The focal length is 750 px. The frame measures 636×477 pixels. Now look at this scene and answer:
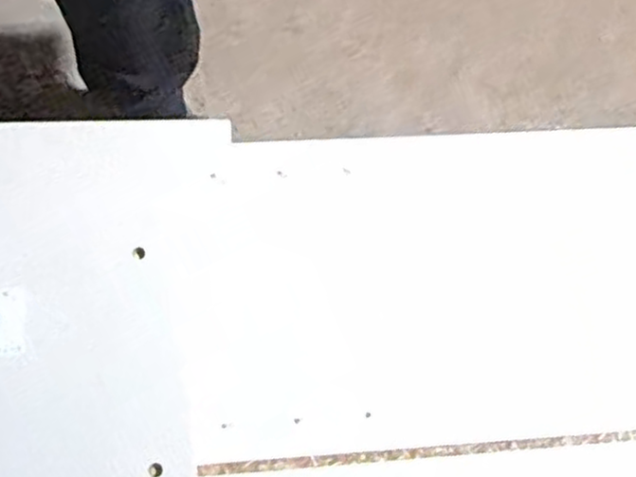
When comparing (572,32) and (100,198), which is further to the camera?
(572,32)

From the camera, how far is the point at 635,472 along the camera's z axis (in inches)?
26.39

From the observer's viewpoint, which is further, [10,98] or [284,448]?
[10,98]

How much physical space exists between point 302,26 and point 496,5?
0.317 meters

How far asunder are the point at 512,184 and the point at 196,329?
348 mm

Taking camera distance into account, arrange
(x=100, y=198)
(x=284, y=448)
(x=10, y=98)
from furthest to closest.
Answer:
1. (x=10, y=98)
2. (x=100, y=198)
3. (x=284, y=448)

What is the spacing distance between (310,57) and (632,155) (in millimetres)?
541

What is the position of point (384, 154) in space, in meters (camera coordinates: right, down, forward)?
(0.067, -0.084, 0.756)

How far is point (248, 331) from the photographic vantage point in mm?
691

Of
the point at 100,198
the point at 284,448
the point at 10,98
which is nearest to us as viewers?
the point at 284,448

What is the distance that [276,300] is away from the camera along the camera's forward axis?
70.4 cm

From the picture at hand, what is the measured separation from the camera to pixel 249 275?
707 millimetres

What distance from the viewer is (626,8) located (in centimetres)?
122.1

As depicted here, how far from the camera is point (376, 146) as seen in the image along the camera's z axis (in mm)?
759

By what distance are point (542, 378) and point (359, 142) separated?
0.949 feet

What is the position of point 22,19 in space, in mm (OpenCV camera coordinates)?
(-448, -330, 1169)

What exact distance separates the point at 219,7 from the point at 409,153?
1.811 feet

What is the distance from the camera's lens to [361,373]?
681 mm

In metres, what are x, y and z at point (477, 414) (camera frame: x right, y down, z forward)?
(0.146, 0.162, 0.678)

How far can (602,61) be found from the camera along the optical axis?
1.173 metres

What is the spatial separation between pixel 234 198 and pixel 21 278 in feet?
0.677

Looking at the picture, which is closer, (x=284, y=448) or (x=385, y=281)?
(x=284, y=448)

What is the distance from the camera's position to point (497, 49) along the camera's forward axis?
118.8 cm
